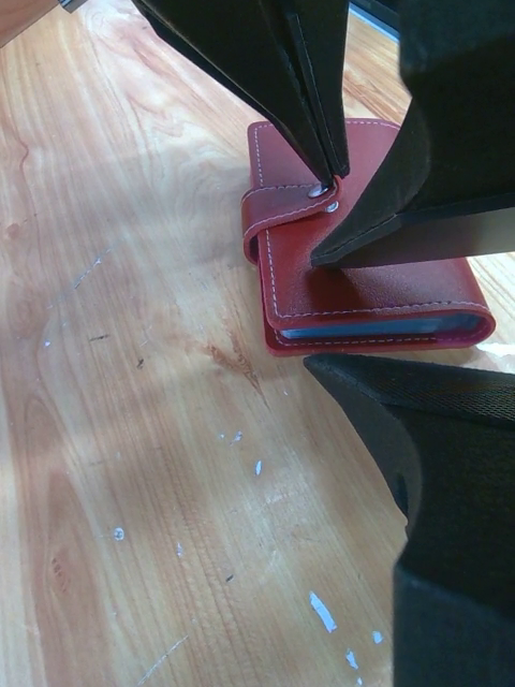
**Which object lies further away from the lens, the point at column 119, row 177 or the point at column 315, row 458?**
point at column 119, row 177

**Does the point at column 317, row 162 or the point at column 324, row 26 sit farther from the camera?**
point at column 317, row 162

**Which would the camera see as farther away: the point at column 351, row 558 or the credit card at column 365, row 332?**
credit card at column 365, row 332

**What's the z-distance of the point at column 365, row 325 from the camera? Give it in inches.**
6

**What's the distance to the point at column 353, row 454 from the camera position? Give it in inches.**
5

